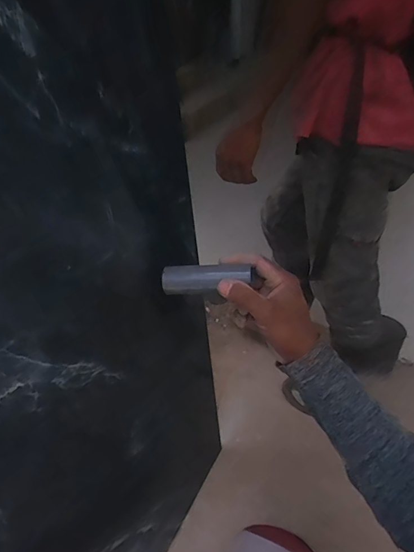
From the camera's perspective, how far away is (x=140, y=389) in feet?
2.094

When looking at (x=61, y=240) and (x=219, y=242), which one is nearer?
(x=61, y=240)

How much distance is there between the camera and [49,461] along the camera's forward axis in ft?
1.602

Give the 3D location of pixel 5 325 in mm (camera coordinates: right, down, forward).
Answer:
(-195, 48, 387)

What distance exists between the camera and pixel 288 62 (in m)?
0.642

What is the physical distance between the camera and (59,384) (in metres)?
0.468

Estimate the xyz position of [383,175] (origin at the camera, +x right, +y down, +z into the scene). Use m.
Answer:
(0.284, -0.162, 0.638)

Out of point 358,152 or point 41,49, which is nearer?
point 41,49

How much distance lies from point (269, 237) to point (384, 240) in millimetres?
284

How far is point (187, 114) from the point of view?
998 millimetres

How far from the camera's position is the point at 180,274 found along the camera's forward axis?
0.452m

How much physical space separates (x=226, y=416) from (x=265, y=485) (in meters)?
0.207

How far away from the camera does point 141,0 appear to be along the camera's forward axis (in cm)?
45.1

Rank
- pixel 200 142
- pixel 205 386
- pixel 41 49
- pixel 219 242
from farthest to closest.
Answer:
1. pixel 219 242
2. pixel 200 142
3. pixel 205 386
4. pixel 41 49

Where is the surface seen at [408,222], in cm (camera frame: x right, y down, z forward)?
(43.7, -11.6, 85.9)

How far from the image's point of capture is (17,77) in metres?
0.349

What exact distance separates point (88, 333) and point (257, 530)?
56.2cm

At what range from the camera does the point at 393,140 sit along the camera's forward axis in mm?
671

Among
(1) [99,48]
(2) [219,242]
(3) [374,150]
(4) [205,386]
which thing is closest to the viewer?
(1) [99,48]

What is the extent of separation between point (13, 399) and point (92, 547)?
1.191 ft

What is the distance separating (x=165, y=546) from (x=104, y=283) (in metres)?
0.644

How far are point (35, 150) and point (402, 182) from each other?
1.984 feet

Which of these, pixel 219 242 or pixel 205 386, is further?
pixel 219 242
